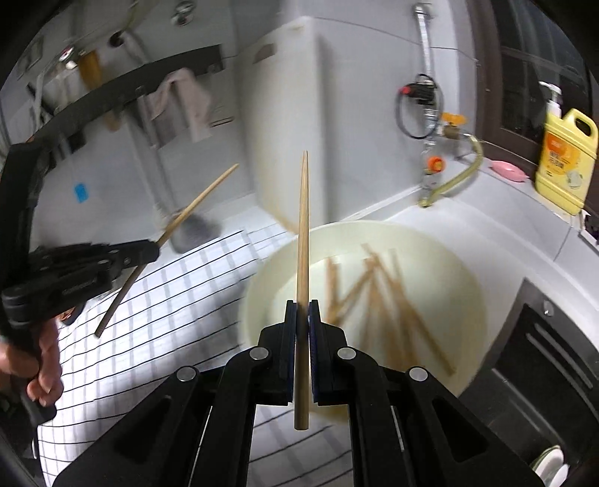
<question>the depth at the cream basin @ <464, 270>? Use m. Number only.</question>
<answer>0.250</answer>
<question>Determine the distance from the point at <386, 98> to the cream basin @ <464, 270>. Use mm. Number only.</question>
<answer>320</answer>
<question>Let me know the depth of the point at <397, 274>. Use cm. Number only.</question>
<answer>32.8</answer>
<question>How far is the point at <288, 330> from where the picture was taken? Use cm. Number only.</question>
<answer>9.6</answer>
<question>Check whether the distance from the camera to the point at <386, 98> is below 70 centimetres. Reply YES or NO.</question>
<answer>YES</answer>
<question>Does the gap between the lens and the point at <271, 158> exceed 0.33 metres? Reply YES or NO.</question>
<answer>YES</answer>
